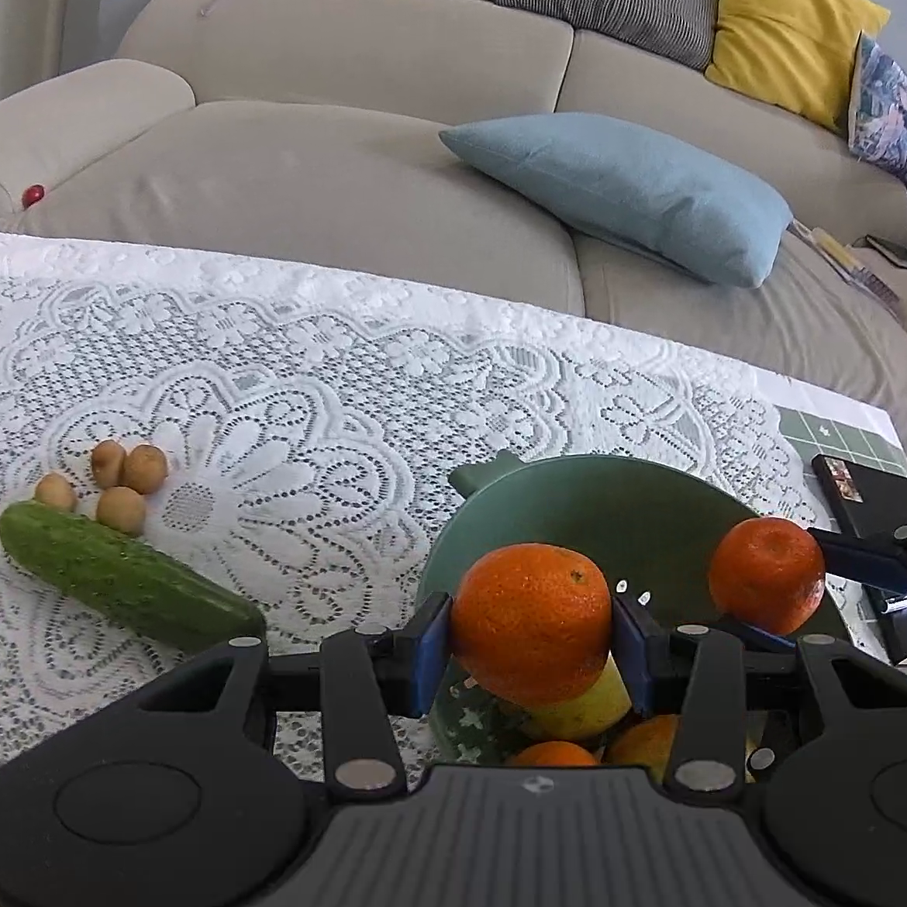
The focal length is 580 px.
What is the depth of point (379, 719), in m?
0.07
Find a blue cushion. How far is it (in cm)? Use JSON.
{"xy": [643, 191], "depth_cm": 62.7}
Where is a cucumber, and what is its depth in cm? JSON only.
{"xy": [148, 593], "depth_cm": 20.0}
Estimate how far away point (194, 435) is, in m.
0.30
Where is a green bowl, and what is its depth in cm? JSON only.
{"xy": [652, 526], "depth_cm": 28.7}
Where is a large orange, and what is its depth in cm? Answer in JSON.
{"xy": [532, 610], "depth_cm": 13.0}
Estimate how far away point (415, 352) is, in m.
0.42
